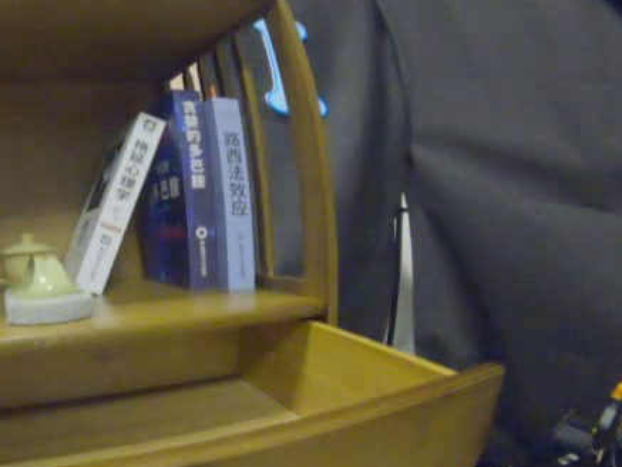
Give me the depth of the spot at 407,360. Report lengths in centimeters.
Answer:
Roughly 32.9 cm.
Is the spot at 256,268 less than 83 cm from the camera?
Answer:
Yep.
what is distance of the spot at 380,437 to the camera
Report lengths in centimeters.
Answer:
Roughly 21.9 cm.
Which is farther away in this picture, the spot at 36,128 or the spot at 410,303?
Answer:
The spot at 410,303.
